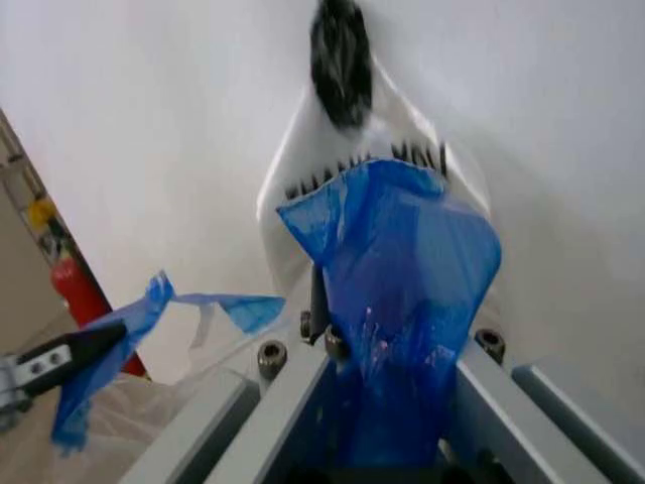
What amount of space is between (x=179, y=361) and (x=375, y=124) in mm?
725

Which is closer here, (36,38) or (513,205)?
(513,205)

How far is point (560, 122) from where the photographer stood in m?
0.38

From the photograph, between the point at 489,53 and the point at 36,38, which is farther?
the point at 36,38

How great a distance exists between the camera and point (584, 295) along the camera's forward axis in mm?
444

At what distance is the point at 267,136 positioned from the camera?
516mm

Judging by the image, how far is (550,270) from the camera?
446 millimetres

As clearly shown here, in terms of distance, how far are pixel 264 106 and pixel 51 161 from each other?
22.58 inches

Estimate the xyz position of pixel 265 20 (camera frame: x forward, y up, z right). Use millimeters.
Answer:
(447, 228, -75)

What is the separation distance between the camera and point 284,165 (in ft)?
1.50

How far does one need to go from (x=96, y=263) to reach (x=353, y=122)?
2.461ft

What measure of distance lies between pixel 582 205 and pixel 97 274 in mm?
1018

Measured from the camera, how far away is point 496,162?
0.42m

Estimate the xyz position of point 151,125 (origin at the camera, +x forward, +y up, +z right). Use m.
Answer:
(0.587, 0.159, -0.305)

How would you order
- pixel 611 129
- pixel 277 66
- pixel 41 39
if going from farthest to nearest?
pixel 41 39
pixel 277 66
pixel 611 129

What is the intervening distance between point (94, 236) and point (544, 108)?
91.1 centimetres

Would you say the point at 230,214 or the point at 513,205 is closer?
the point at 513,205

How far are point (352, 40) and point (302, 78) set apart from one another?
9.3cm

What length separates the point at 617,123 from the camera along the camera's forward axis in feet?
1.18

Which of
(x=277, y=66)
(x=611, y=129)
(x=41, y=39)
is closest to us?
(x=611, y=129)

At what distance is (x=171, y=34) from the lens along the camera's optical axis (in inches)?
19.83

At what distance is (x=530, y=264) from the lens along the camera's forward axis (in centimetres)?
45.2

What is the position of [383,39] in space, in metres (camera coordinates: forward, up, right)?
(0.406, 0.189, 0.078)
